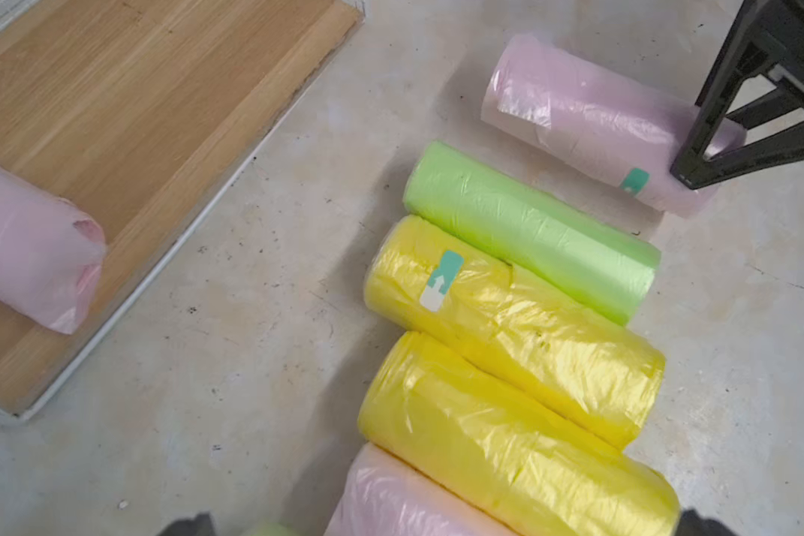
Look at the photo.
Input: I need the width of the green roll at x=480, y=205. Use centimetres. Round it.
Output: Around 4 cm.
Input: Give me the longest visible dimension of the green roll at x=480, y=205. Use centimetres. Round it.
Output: Around 12 cm.
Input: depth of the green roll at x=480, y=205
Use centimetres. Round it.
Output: Around 25 cm.
